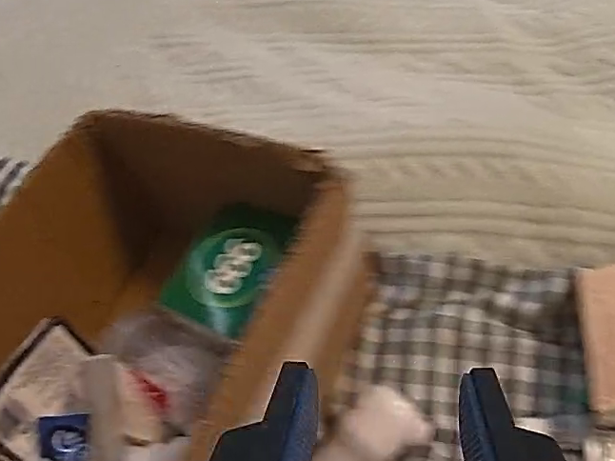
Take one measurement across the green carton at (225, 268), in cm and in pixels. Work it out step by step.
Physical size ≈ 8.4 cm
Edge pixels: (195, 323), (257, 211)
Size in pixels = √((257 - 195)² + (323 - 211)²) = 128 px
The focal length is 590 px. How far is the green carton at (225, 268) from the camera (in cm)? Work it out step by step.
Distance from the camera = focal length · physical size / size in pixels = 590 · 8.4 / 128 = 38.7 cm
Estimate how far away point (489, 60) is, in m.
0.54
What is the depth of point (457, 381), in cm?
38.7
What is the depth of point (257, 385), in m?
0.28
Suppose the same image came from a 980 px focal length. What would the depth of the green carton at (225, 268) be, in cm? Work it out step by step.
Distance from the camera = focal length · physical size / size in pixels = 980 · 8.4 / 128 = 64.3 cm
